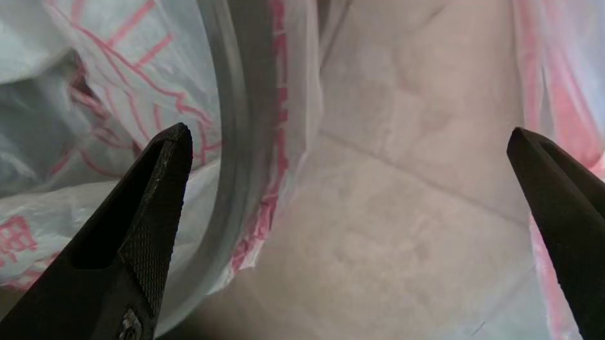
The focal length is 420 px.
Of the two, the spot at (593, 124) and the spot at (364, 68), which one is farther back?
spot at (364, 68)
distance from camera to the spot at (430, 280) in cm? Leave out the unit.
48.3
What is the depth value of the spot at (439, 295) in cm? Leave out the unit.
49.1
depth from camera for the spot at (371, 338)
Use cm. Leave out the unit.
54.4
Compared with the spot at (257, 302), is the spot at (77, 209) farther from the camera?
No.
Could you work out the distance between the spot at (257, 302) and the spot at (430, 280) in cm? Leave out the unit.
22.7
